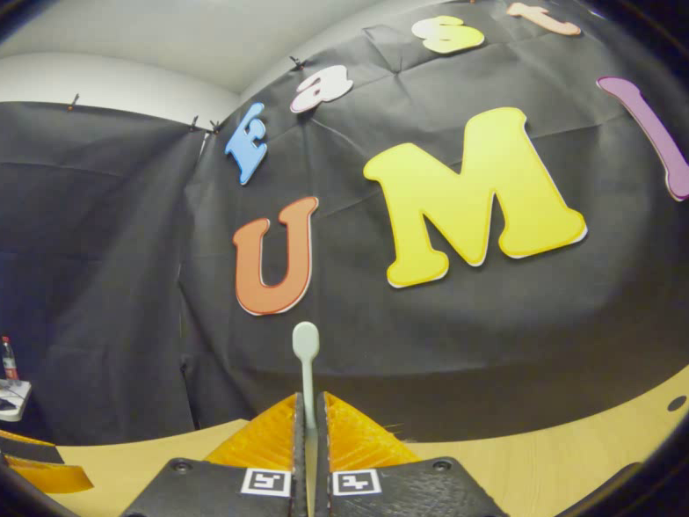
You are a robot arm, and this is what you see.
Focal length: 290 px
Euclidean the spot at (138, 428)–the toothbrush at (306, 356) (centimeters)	102.1
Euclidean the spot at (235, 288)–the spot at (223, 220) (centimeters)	31.2
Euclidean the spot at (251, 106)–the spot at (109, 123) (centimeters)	75.3
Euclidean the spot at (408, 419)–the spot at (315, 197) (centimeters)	59.7
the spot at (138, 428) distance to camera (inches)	23.7
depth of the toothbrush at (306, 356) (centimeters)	14.7
